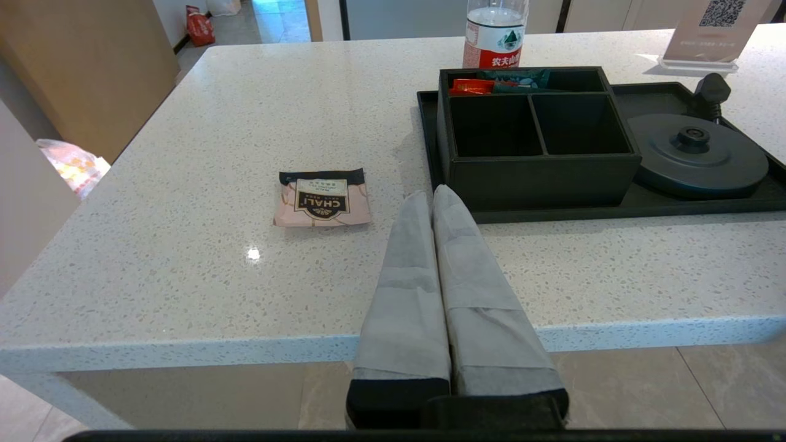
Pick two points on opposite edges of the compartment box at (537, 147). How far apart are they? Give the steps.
True size ~ 11.1 cm
Edge pixels: (537, 93), (539, 207)
Size in the image = sqrt((539 - 537)**2 + (207 - 93)**2) = 114 px
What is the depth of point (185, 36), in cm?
307.6
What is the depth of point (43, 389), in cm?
34.0
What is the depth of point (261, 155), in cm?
46.3
